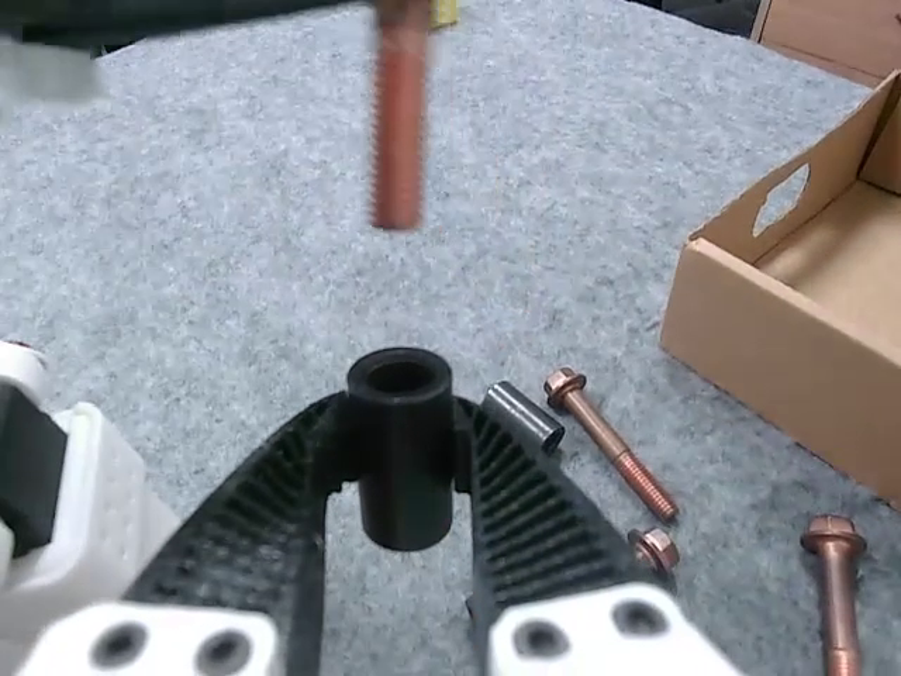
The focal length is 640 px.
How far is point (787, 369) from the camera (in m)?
0.240
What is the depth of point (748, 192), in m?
0.267
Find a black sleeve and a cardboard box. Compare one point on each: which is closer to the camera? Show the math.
Black sleeve: at (401, 451), depth ≈ 12.2 cm
Cardboard box: at (789, 324), depth ≈ 22.8 cm
Compare the depths: 12.2 < 22.8
Answer: black sleeve
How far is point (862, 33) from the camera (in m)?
0.881
